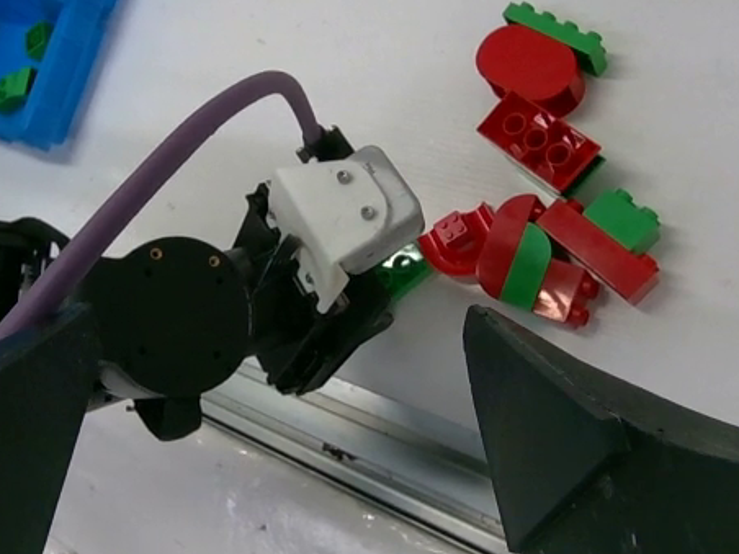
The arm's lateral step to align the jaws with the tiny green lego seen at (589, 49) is 166 millimetres right.
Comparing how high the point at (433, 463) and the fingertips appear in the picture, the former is lower.
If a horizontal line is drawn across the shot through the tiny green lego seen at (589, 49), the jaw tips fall below it.
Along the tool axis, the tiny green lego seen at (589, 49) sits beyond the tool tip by 234 millimetres.
